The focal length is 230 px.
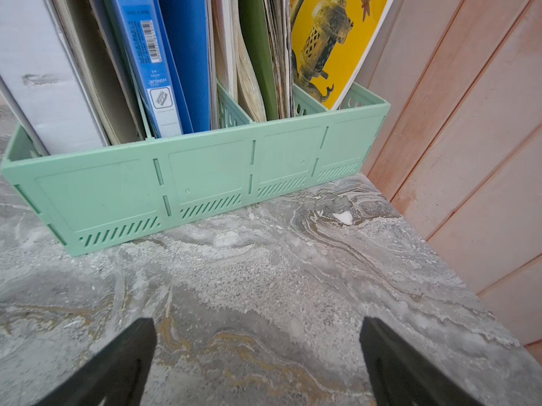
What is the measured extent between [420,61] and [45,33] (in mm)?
367

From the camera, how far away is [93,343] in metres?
0.149

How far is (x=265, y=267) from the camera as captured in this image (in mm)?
204

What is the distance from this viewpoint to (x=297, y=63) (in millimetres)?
318

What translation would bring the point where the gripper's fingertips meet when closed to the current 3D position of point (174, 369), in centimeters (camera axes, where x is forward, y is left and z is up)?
(5.2, 5.9, -5.3)

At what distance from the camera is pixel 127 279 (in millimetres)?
179

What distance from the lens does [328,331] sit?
0.581ft

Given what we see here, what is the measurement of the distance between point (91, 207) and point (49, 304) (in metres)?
0.073

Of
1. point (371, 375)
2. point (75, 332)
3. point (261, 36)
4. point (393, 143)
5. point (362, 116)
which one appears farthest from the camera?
point (393, 143)

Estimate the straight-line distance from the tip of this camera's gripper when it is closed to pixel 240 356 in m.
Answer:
0.081

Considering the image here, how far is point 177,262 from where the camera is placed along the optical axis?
0.196 meters

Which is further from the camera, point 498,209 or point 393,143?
point 393,143

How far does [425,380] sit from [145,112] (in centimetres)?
22.5

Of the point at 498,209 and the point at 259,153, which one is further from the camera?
the point at 498,209

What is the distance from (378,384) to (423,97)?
30.3 centimetres

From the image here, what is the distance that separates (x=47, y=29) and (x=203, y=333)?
0.210 metres

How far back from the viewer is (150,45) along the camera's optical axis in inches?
5.52

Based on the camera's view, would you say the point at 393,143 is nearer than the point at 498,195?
No

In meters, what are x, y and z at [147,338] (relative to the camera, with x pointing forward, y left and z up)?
(0.087, 0.049, -0.049)

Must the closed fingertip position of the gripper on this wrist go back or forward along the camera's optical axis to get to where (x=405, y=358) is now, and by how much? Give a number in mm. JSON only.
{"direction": "back", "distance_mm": 18}

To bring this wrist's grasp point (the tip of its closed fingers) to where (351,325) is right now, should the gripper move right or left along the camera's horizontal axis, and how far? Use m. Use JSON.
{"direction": "right", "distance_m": 0.067}

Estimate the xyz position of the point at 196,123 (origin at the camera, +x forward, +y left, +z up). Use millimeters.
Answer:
(213, 72, 71)

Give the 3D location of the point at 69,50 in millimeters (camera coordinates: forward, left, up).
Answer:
(142, 133, 94)

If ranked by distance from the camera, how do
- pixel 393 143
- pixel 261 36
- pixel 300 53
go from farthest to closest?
pixel 393 143 > pixel 300 53 > pixel 261 36

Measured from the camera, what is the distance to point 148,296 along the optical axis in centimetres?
17.4

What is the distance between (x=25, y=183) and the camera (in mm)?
133

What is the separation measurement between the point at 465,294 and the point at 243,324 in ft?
0.659
